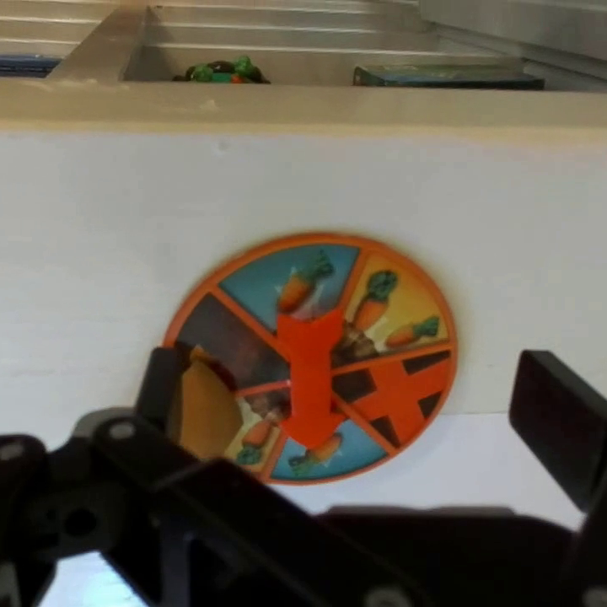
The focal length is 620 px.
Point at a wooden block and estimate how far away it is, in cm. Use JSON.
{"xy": [207, 408], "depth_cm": 19.0}
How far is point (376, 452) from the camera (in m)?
0.222
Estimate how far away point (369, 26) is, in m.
1.010
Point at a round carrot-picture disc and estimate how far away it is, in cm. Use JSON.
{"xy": [393, 389], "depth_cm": 20.8}
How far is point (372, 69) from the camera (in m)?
0.740
